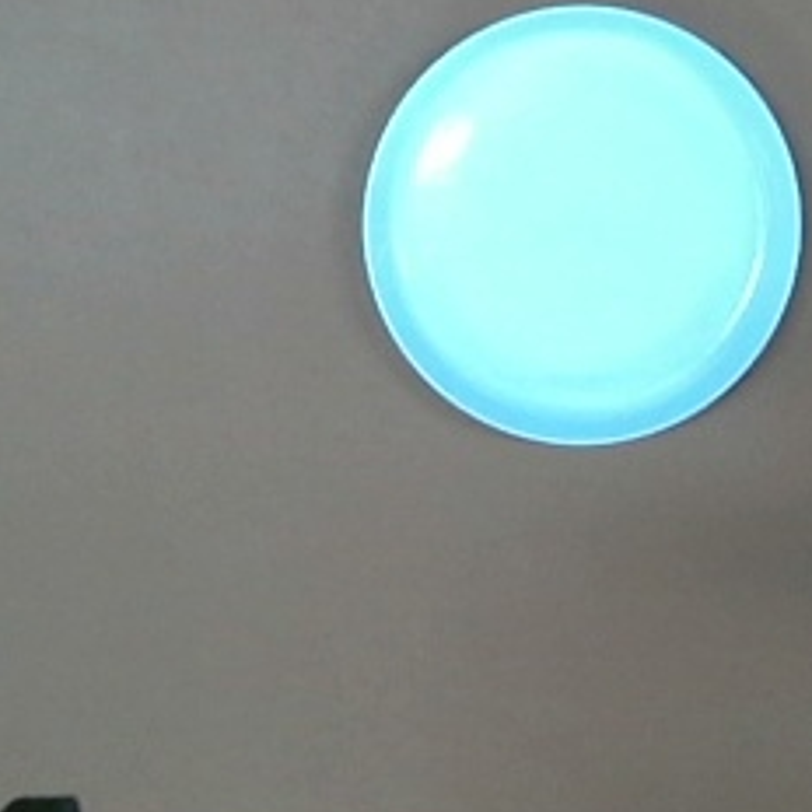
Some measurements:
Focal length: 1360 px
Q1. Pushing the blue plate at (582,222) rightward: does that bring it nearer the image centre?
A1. no

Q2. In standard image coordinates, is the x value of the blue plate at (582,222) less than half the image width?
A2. no

